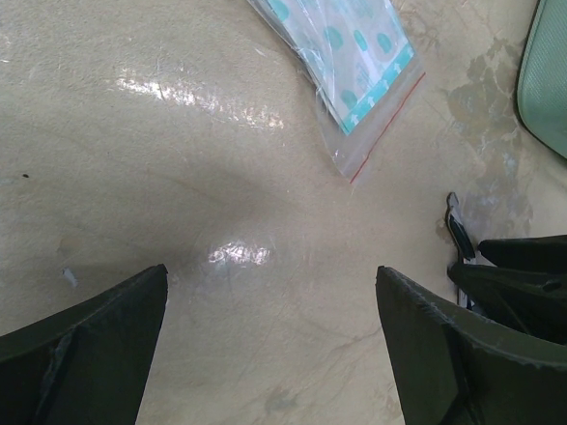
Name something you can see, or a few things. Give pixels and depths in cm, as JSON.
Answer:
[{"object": "teal-dotted packet", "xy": [338, 53], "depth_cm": 17.9}]

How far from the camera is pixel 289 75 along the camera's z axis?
17.8 cm

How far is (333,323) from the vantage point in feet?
0.73

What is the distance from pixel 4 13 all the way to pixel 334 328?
209 mm

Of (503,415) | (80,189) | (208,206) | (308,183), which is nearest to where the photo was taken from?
(503,415)

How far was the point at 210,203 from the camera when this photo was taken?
0.562 ft

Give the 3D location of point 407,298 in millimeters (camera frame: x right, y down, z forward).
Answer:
(36, 25, 109)

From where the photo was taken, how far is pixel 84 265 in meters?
0.15

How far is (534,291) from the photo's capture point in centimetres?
20.5

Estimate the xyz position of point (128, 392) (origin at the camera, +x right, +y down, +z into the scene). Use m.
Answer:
(-0.046, 0.053, 0.111)

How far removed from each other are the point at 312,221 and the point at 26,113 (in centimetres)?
13.2

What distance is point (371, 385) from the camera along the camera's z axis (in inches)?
9.96

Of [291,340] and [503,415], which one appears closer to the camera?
[503,415]

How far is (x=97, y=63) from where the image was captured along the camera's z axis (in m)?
0.14

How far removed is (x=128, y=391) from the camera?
112 millimetres

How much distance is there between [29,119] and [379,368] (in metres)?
0.24

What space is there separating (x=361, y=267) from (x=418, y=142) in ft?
0.28

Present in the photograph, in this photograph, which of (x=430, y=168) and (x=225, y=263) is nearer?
(x=225, y=263)
